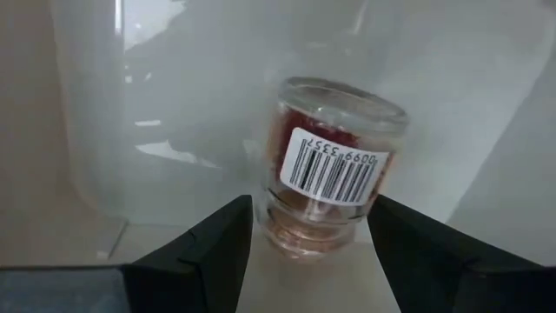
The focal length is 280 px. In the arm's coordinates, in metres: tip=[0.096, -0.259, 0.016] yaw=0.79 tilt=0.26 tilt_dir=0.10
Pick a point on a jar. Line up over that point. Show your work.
Jar: pixel (332, 177)
Where the gripper would land: (306, 208)
Gap right in the picture ≈ 0.003 m
Gap up in the picture ≈ 0.023 m
Picture right, in the arm's axes = (cos(yaw), sin(yaw)) = (cos(0.79), sin(0.79)) = (0.704, 0.710)
Picture up, in the arm's axes = (-sin(yaw), cos(yaw)) = (-0.710, 0.704)
Move = gap right × picture right + gap up × picture up = 0.003 × (0.704, 0.710) + 0.023 × (-0.710, 0.704) = (-0.014, 0.018) m
New position = tip + move = (0.096, -0.259) + (-0.014, 0.018) = (0.082, -0.241) m
Length of the move = √((-0.014)² + 0.018²) = 0.023 m
Lined up already (within 0.02 m)? 0.023 ≥ 0.02, so no
